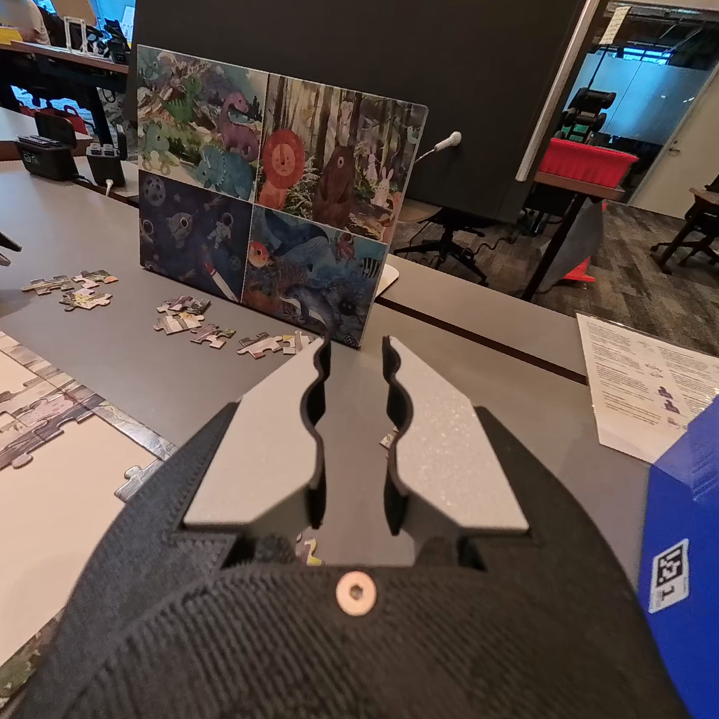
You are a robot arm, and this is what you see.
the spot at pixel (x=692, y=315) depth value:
248 cm
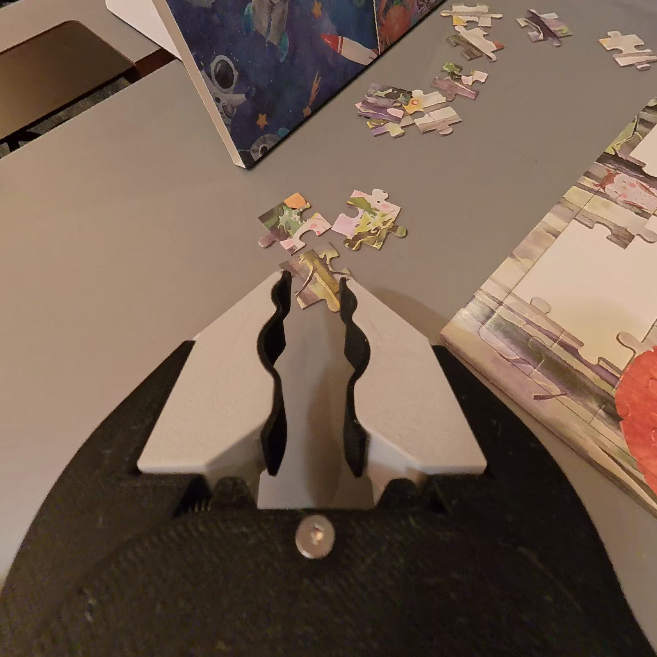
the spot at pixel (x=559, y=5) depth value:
27 cm
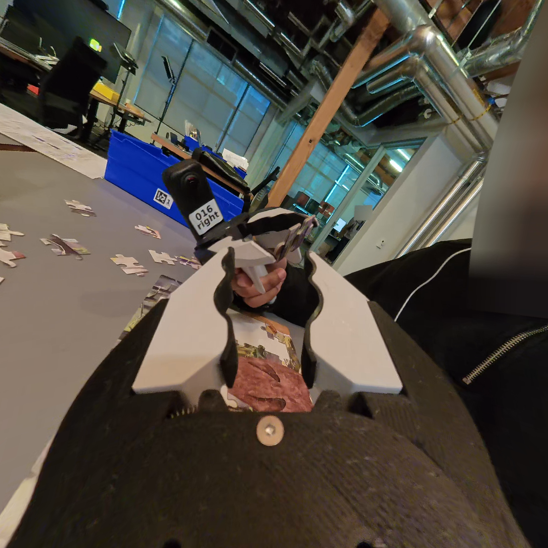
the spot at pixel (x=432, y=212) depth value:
283 cm
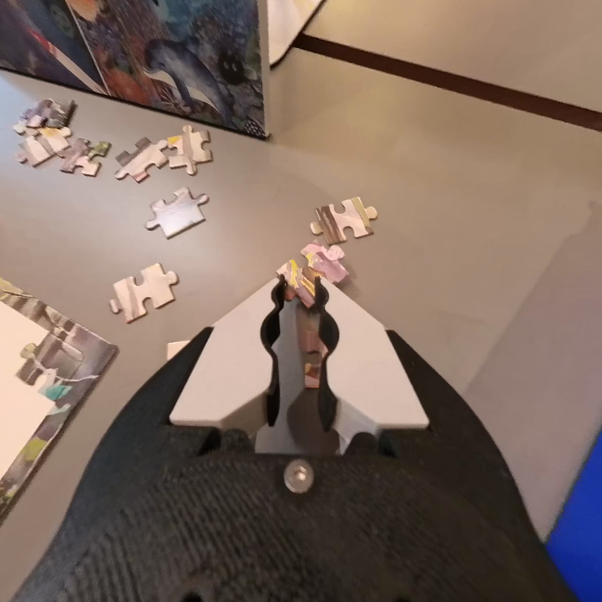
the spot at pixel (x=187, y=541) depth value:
4 cm
